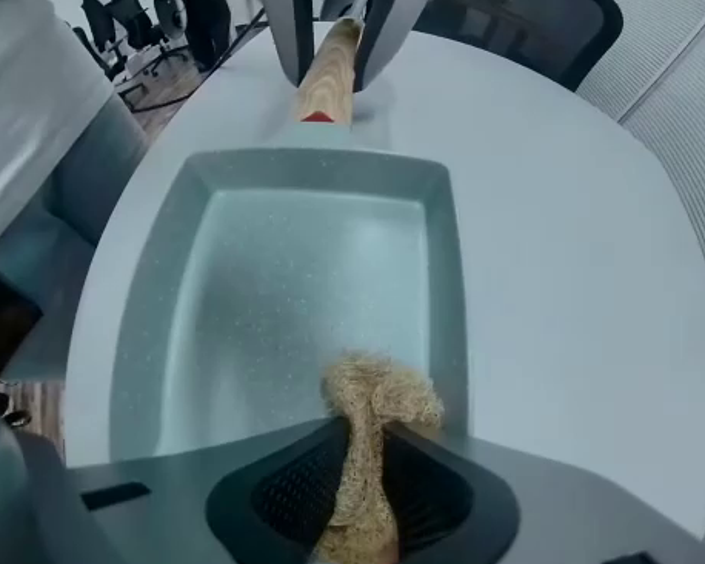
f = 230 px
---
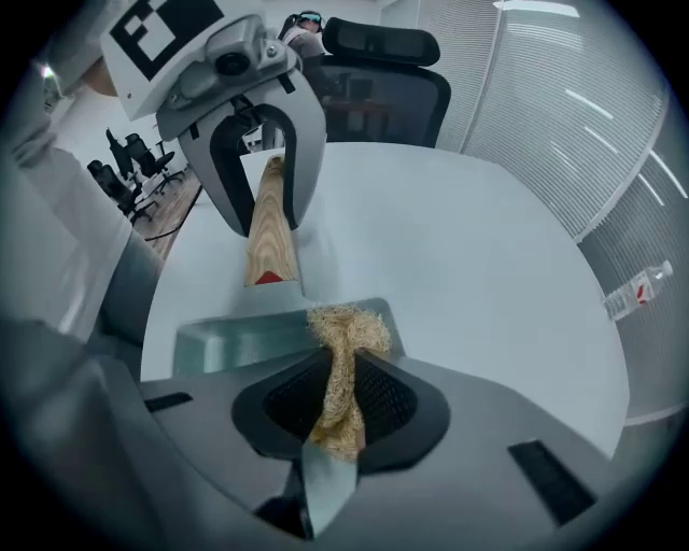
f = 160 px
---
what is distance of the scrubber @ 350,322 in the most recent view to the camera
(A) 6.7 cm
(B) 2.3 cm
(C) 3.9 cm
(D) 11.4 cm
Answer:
D
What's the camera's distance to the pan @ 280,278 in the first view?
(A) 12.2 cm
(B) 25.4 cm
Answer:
A
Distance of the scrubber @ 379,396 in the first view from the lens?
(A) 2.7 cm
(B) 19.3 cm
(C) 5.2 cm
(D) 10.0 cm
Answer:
D
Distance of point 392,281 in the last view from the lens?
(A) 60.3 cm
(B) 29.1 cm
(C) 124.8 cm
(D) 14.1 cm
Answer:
D
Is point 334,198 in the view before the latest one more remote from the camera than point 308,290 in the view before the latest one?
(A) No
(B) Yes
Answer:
B
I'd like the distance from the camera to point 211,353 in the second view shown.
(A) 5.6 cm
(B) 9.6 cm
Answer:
B
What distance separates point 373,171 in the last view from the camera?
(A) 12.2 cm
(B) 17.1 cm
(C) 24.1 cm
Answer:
C
